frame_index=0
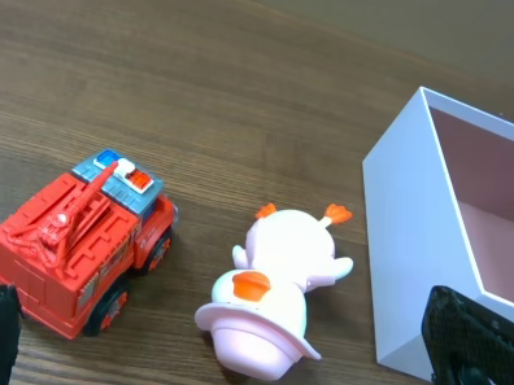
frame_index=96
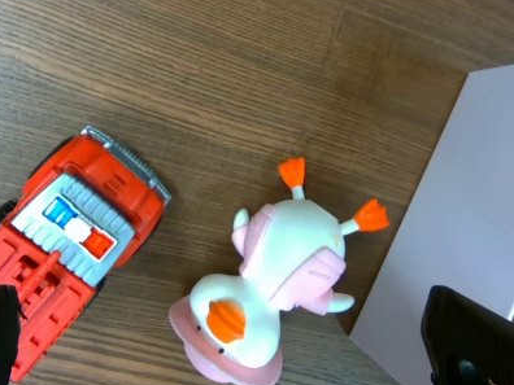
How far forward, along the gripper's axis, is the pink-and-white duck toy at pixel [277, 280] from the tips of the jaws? 0.089 metres
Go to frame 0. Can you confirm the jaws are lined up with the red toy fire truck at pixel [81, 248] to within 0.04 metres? no
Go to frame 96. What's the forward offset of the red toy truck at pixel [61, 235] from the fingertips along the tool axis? 0.060 metres
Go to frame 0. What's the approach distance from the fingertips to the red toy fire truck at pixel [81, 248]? 0.070 metres
